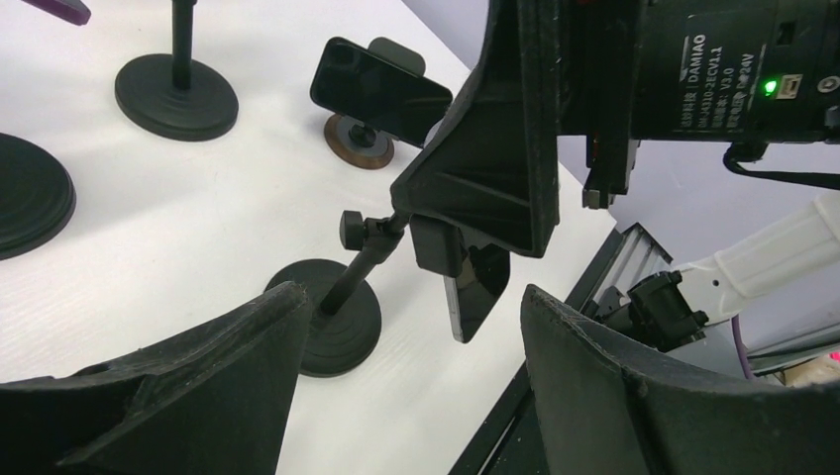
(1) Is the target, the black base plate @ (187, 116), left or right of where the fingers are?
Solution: left
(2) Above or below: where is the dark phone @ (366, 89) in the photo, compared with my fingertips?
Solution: above
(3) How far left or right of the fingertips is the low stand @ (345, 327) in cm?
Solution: 7.0 left
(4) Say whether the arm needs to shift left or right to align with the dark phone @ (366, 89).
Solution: left
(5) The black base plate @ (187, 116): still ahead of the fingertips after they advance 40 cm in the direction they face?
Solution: nope
